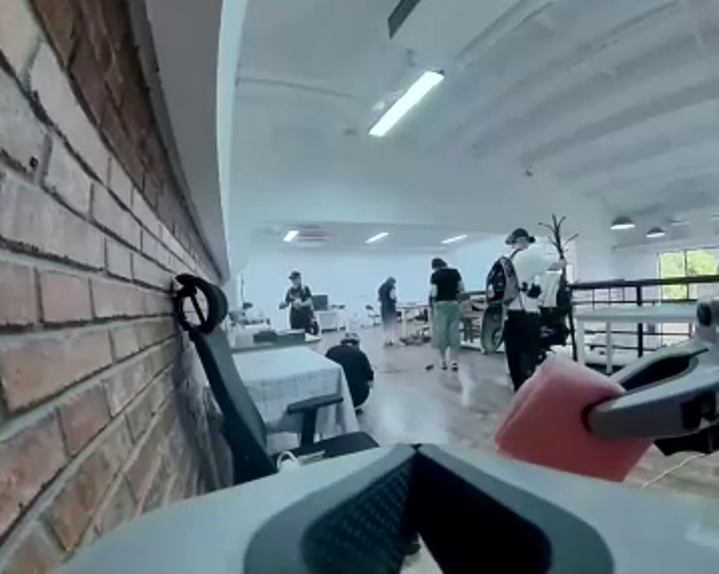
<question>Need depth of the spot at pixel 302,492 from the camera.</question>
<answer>Around 7 centimeters</answer>
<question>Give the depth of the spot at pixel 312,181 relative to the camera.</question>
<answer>Around 384 centimeters</answer>
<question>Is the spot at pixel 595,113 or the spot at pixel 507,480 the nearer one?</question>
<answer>The spot at pixel 507,480</answer>
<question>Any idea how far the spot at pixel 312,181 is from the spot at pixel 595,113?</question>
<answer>Around 381 centimeters</answer>
